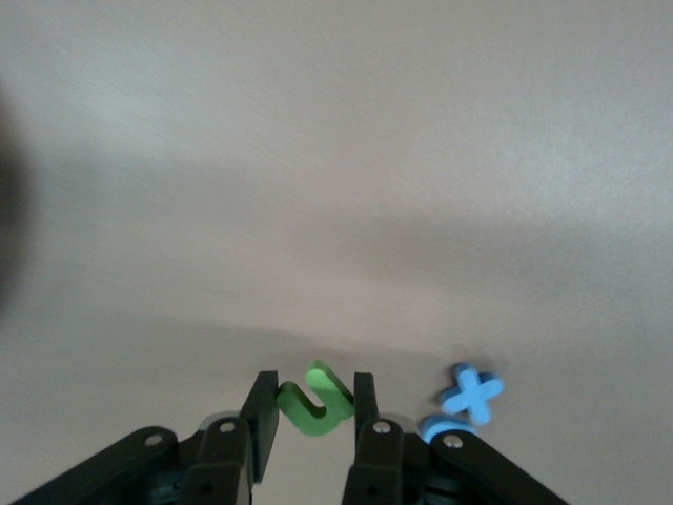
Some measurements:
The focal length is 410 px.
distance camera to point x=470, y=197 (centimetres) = 18
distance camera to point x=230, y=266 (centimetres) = 19
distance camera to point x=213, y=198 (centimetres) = 19
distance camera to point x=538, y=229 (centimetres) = 19
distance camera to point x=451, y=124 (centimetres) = 18
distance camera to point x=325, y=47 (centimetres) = 17
